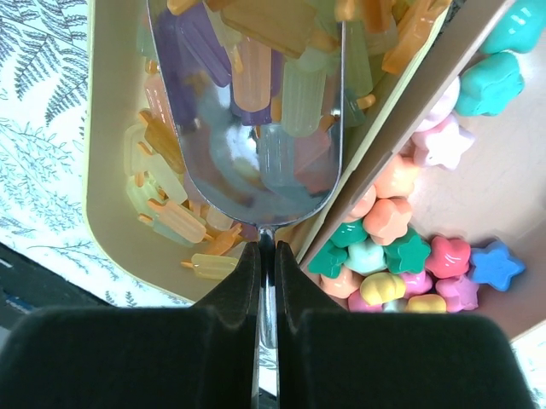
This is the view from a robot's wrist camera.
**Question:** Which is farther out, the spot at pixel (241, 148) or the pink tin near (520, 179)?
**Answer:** the pink tin near (520, 179)

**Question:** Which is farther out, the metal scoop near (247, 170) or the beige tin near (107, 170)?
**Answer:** the beige tin

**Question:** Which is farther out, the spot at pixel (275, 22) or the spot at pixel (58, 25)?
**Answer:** the spot at pixel (58, 25)

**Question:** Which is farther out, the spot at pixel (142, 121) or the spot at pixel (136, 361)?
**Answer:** the spot at pixel (142, 121)

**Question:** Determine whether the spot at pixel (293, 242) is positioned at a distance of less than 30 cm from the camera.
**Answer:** yep

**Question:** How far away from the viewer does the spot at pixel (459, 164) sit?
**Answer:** 14.8 cm

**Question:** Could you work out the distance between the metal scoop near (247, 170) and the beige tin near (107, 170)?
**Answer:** 7.1 cm

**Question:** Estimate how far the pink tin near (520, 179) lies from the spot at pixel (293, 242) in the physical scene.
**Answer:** 10.5 cm

